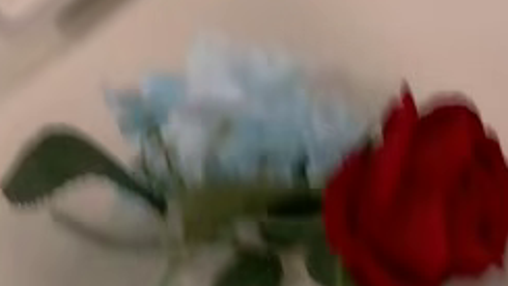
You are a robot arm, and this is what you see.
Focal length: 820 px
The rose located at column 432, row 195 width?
Best guess: 6.8 cm.
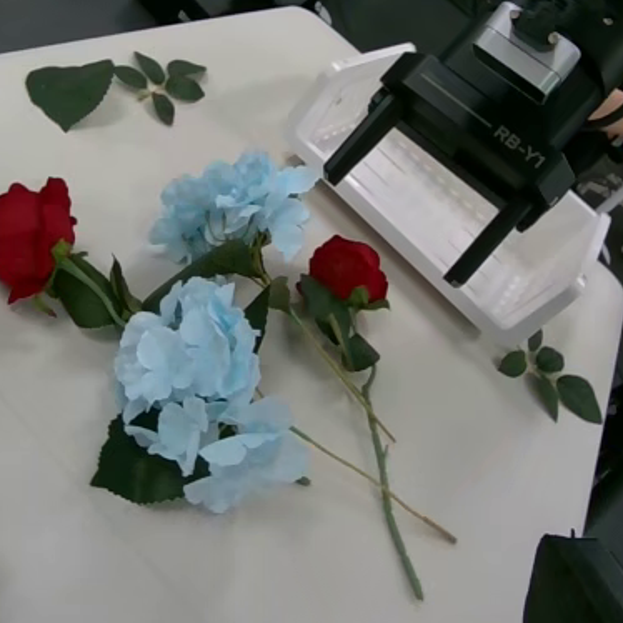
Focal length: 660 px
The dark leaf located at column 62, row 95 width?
Best guess: 6.8 cm.
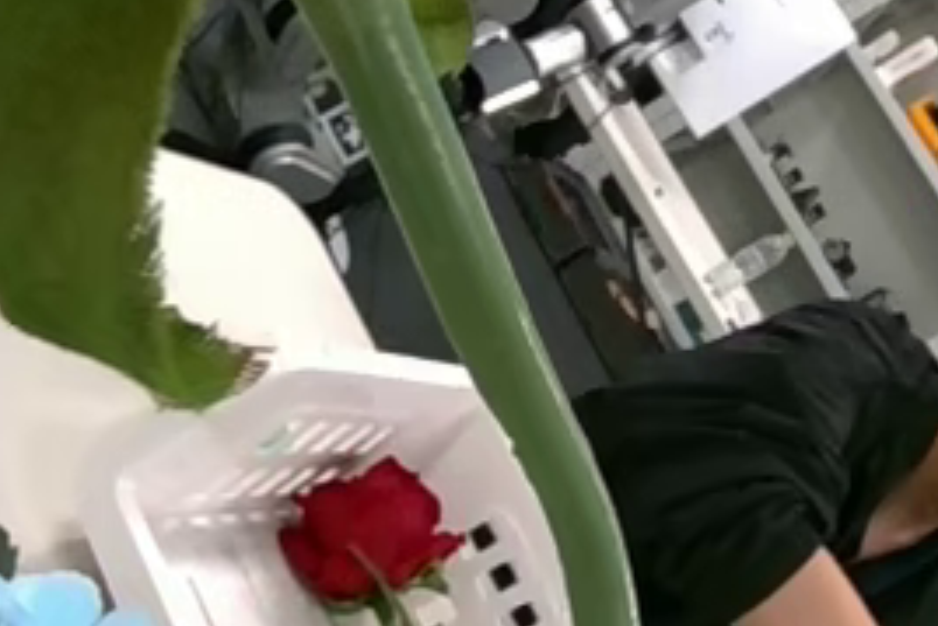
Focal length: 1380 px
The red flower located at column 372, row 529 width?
Best guess: 8.0 cm.
